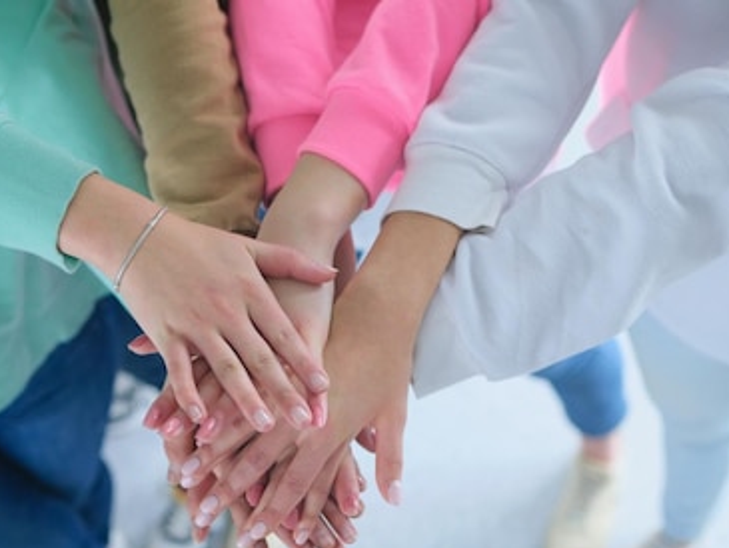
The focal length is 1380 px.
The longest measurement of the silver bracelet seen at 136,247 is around 7cm.
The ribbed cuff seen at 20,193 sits 95cm from the camera.
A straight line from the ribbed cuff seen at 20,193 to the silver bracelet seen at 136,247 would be 9cm long.
